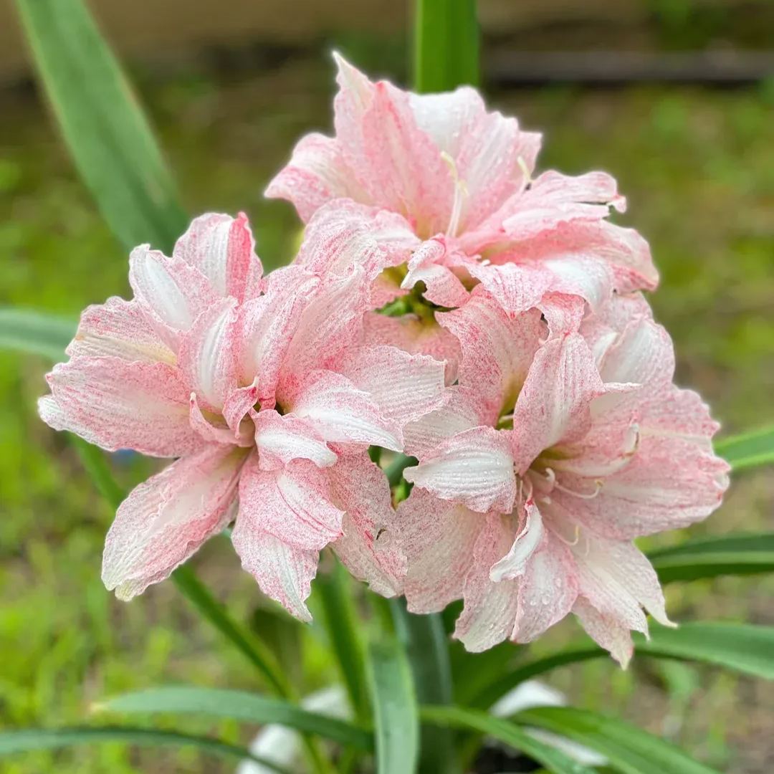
Query: How wide is the amaryllis flower cluster at (412, 373) from the gripper's point of view (inches)? No need to be exact. Leave out the unit.
Result: 10
Query: Planning a pinch grasp on the light pink bloom at (244, 413): how wide is it (inches)? No need to be exact. Leave out the unit.
Result: 6
Query: Give me the range from the camera to the white petal with pink veins at (392, 150). Report lengths in inches. No need to be exact. Leave out the unit.
Result: 25
Query: Between the light pink bloom at (244, 413) and the long strap-shaped leaf at (237, 712), which is further from where the shot was taken?
Result: long strap-shaped leaf
Query: Is the white and pink petal at (122, 405)'s width bigger than 0.8in? (yes/no)
Result: Yes
